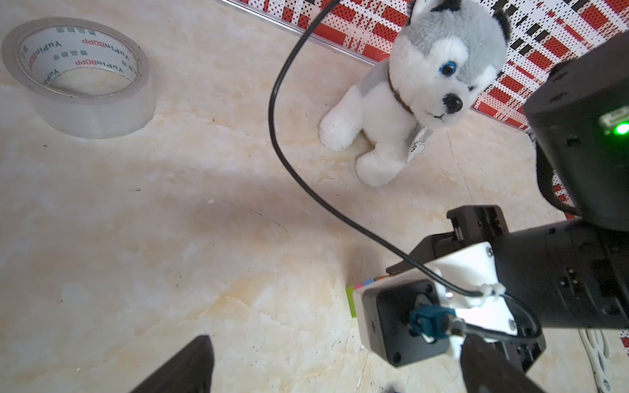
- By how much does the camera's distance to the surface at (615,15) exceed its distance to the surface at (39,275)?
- 25.3 cm
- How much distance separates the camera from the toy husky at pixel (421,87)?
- 25.8 cm
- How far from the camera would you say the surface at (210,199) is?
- 28.5 cm
